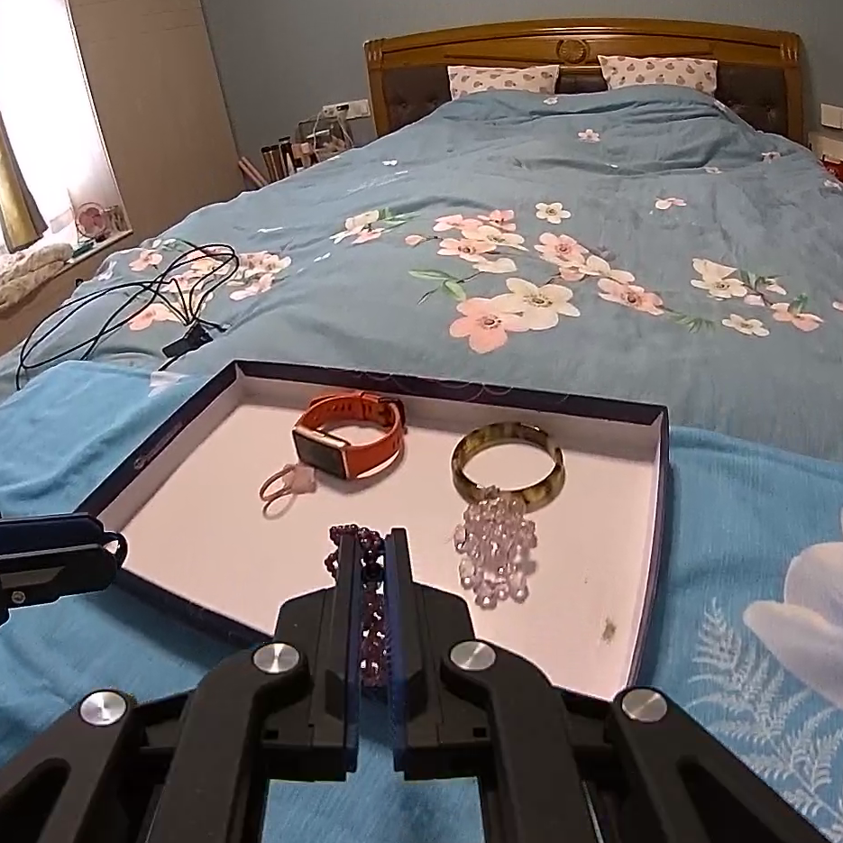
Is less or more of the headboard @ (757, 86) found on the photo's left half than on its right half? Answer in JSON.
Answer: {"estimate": "less"}
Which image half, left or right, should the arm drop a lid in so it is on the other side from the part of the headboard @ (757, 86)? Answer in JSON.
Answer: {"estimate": "left"}
